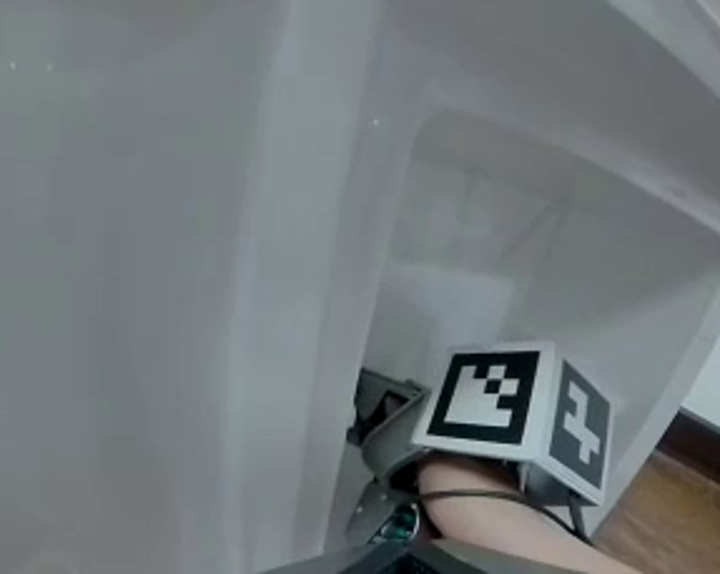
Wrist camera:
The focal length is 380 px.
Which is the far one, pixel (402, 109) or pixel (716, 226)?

Given pixel (402, 109) and pixel (716, 226), the farther one from the lens is pixel (716, 226).

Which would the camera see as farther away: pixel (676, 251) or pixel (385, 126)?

Between pixel (676, 251) and pixel (385, 126), the greater distance from the camera belongs to pixel (676, 251).

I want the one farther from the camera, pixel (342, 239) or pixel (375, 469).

Comparing how far pixel (342, 239) and pixel (375, 469) are from the camera, the farther is pixel (375, 469).

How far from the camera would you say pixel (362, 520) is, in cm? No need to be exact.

From the look of it, pixel (362, 520) is 19cm from the camera.

